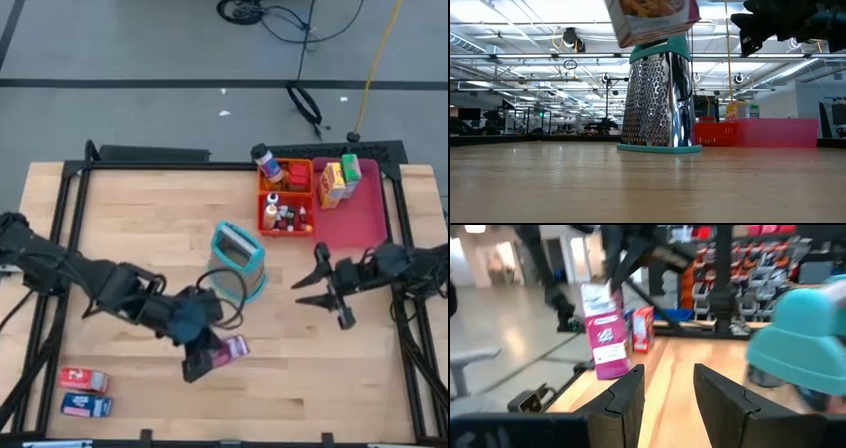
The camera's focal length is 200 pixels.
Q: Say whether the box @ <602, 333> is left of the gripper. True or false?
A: True.
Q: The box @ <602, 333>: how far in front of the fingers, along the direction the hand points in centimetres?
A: Around 12.8cm.
